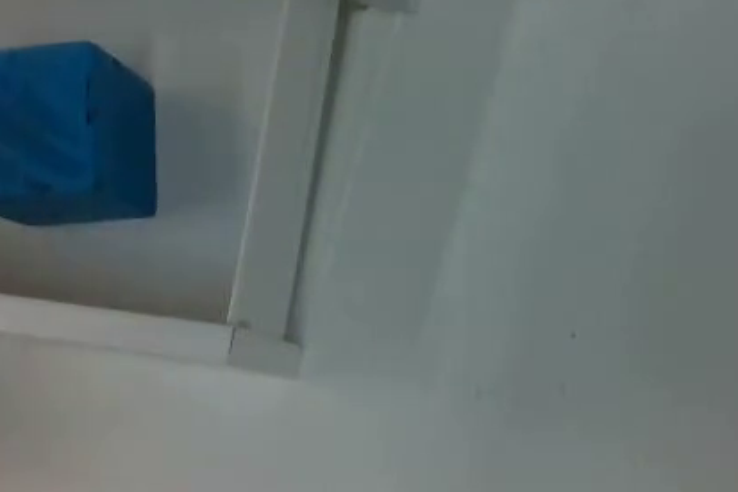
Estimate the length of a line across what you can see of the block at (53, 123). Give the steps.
True size ≈ 6.6 cm
Endpoints: (53, 45), (53, 224)
Size in pixels = 224 − 45 = 179 px
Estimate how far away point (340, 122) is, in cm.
41.8
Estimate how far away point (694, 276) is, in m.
0.386
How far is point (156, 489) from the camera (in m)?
0.387
